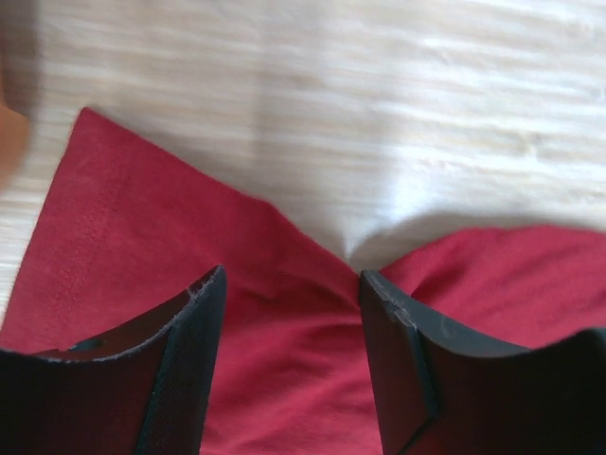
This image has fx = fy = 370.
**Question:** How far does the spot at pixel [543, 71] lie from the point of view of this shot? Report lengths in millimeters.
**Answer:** 155 millimetres

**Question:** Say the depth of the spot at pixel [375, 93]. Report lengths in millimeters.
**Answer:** 152 millimetres

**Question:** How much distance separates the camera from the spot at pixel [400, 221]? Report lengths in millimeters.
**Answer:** 166 millimetres

